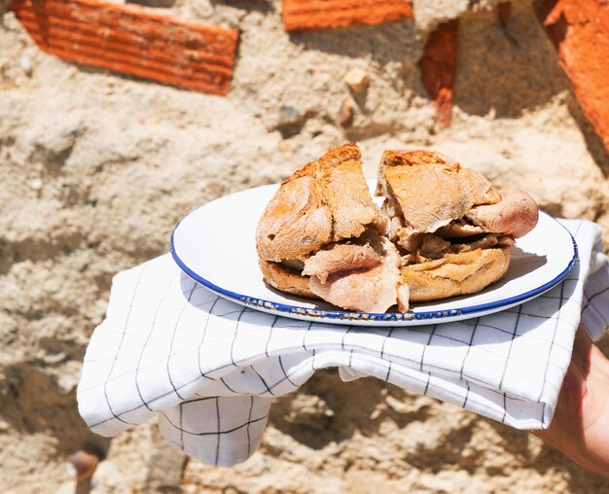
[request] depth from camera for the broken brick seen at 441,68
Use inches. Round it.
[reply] Around 34in.
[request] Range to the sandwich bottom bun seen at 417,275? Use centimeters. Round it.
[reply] Estimated at 63cm.
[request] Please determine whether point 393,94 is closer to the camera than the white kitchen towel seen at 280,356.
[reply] no
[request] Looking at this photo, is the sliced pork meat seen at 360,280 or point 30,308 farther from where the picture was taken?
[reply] Point 30,308 is further away.
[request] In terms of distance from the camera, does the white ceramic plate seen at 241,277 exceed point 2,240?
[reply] no
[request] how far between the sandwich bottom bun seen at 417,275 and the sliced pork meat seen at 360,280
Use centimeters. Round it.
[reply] 4cm or so.
